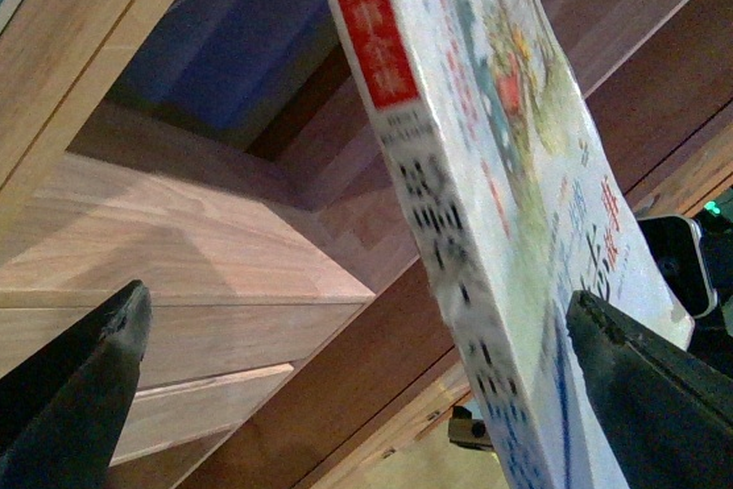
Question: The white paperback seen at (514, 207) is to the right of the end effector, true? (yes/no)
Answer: Yes.

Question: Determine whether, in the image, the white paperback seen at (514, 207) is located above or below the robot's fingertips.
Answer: Above.

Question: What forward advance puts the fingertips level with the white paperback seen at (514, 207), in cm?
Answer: 0.9

